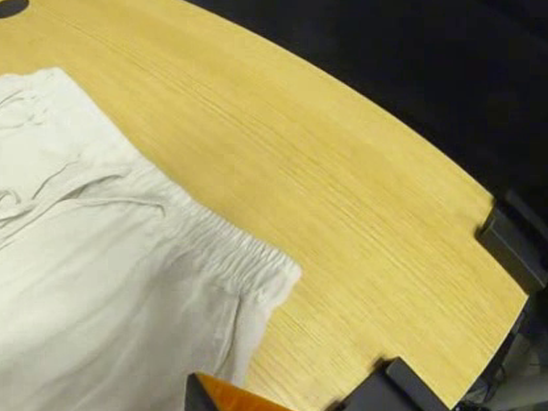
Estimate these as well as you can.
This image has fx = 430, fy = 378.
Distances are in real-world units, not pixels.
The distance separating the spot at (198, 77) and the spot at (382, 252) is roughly 9.1 inches.
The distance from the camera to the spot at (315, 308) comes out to 10.5 inches.
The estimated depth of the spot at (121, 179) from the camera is 10.8 inches.
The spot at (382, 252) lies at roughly 11.9 inches from the camera.
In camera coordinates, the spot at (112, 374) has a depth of 7.8 inches.
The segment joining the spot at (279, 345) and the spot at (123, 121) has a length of 8.9 inches.
